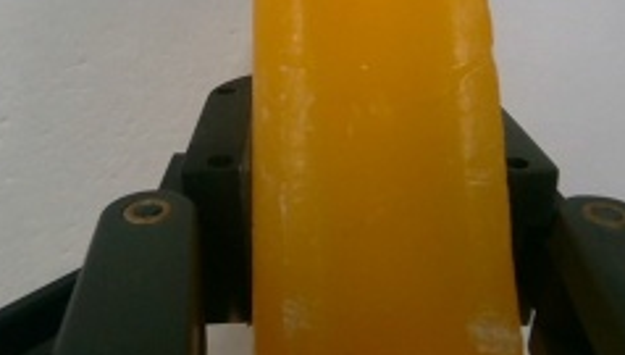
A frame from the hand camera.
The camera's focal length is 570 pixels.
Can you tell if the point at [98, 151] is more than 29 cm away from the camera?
no

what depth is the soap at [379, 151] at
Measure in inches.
~3.0 in

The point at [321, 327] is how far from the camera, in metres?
~0.070 m

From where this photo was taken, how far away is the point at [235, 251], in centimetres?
~8.6 cm

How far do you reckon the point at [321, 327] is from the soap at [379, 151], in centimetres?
~2.3 cm

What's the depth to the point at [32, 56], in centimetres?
~14.0 cm

